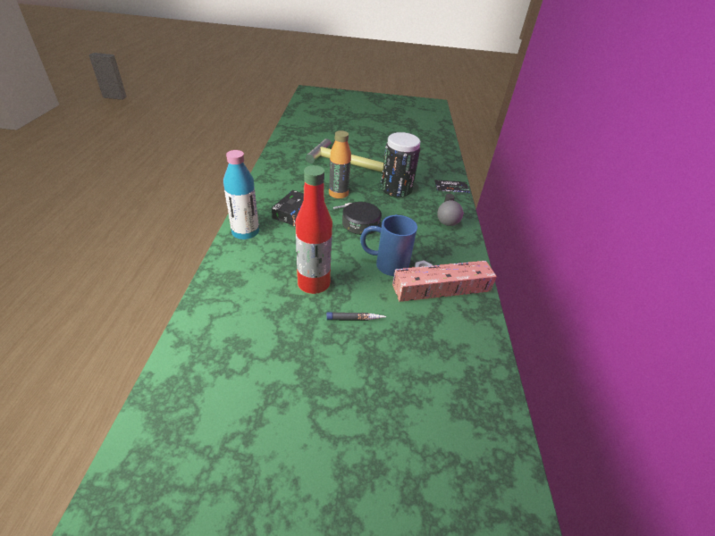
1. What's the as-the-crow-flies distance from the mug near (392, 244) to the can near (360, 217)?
Roughly 15.4 centimetres.
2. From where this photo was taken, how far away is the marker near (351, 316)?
Close to 68.5 centimetres.
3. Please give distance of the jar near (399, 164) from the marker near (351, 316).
About 42.0 centimetres.
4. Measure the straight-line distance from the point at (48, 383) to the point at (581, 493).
My estimate is 145.3 centimetres.
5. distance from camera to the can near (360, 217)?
The depth is 86.3 centimetres.
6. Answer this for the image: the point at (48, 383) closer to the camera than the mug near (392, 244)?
No.
